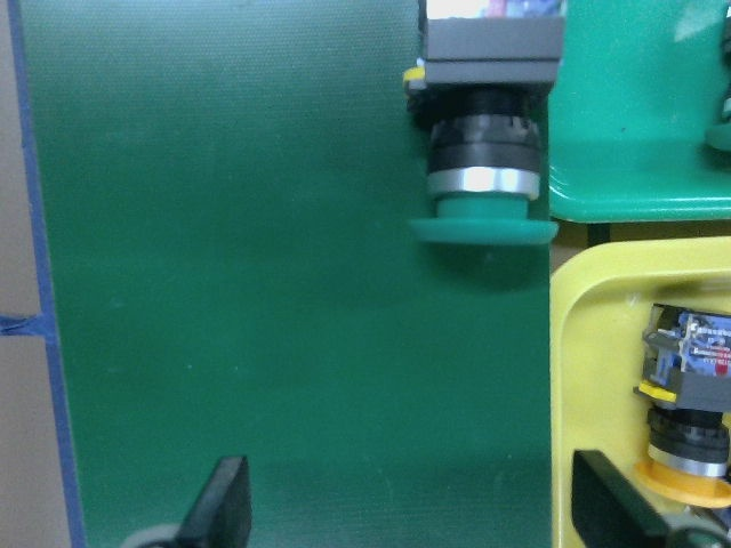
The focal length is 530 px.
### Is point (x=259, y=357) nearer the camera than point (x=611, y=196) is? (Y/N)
Y

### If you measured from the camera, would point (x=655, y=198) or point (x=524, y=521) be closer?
point (x=524, y=521)

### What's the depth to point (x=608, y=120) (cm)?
22.5 centimetres

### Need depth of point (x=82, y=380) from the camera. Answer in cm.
16.3 centimetres

